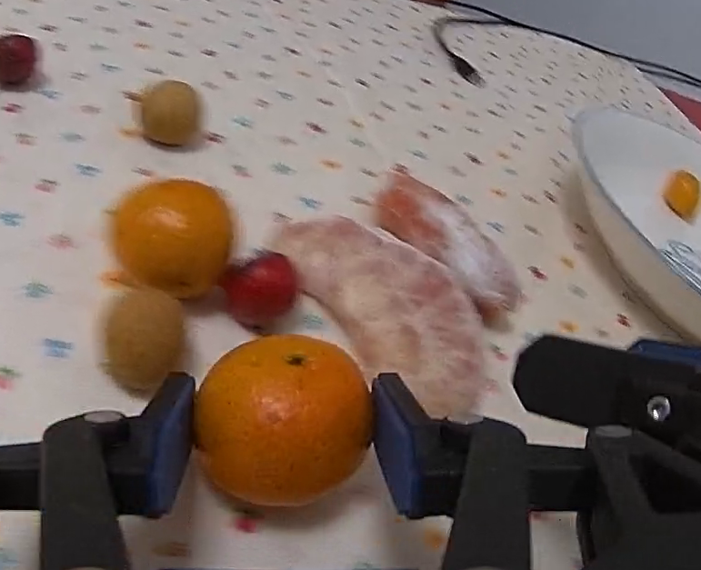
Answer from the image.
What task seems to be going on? Picking up items from a table
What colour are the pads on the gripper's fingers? The pads on the gripper's fingers are dark blue.
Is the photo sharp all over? No, parts of the photo look blurry, including several of the items on the table.
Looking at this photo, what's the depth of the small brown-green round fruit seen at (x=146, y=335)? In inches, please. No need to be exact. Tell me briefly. It's 7 inches away.
